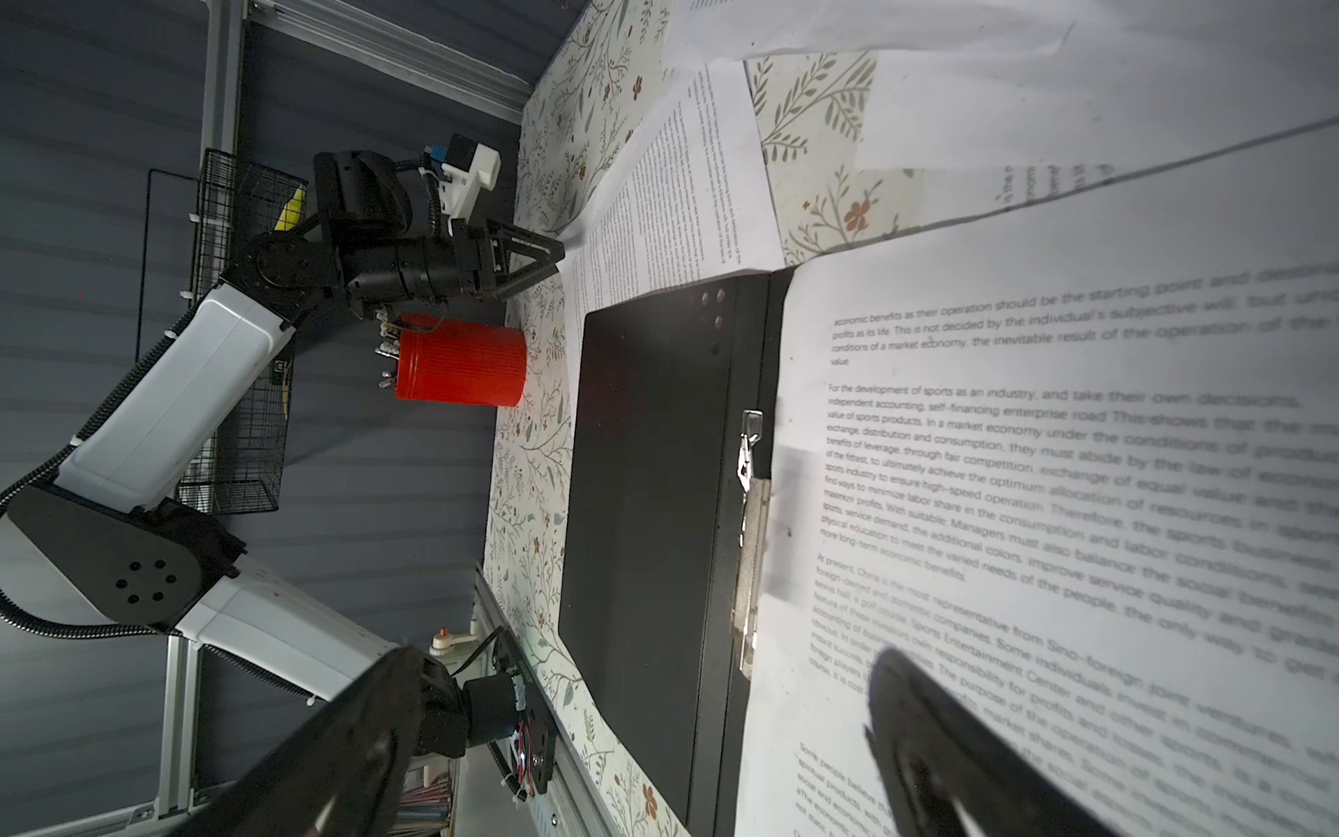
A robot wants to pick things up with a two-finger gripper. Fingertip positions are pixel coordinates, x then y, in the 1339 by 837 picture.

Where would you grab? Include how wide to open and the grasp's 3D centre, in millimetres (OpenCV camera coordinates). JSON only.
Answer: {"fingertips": [[738, 549], [788, 596]], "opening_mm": 37, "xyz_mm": [58, 76, 236]}

